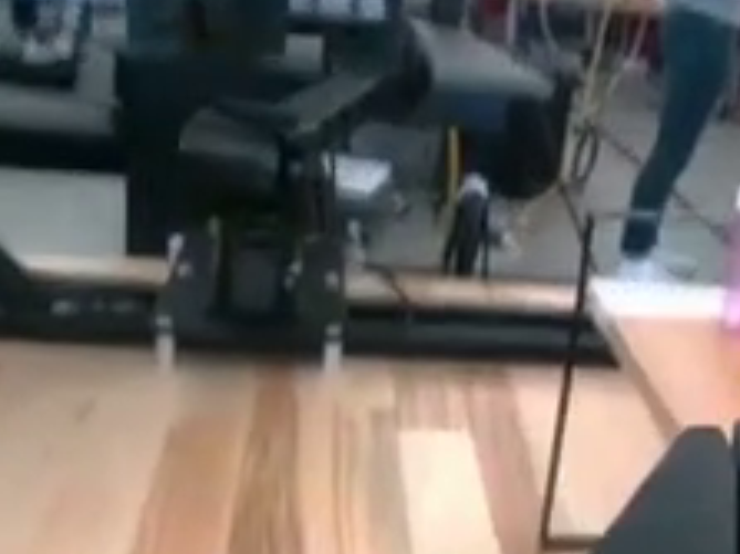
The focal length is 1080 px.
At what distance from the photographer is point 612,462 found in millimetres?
643

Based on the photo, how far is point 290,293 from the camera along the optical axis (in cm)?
77.5

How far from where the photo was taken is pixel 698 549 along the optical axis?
7.3cm

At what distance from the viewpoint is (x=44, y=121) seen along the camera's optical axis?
1.137 meters

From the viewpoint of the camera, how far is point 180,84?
1114 millimetres

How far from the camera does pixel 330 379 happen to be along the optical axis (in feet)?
2.404

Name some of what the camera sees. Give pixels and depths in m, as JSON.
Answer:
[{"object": "table", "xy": [340, 519], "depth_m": 0.570}]

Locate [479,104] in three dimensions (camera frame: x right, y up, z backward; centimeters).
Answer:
(12.0, 18.4, -115.8)

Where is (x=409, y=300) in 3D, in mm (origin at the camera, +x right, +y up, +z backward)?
(34, -18, -843)

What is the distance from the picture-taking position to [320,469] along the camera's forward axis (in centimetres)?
61.9

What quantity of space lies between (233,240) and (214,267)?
0.028 metres

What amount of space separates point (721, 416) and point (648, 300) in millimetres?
123

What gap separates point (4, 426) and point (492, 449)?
0.270 metres

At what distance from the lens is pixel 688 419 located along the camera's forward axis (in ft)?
1.178

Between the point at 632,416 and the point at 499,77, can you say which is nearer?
the point at 632,416

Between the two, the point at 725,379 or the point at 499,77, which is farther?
the point at 499,77

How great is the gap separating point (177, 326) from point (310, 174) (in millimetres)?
130
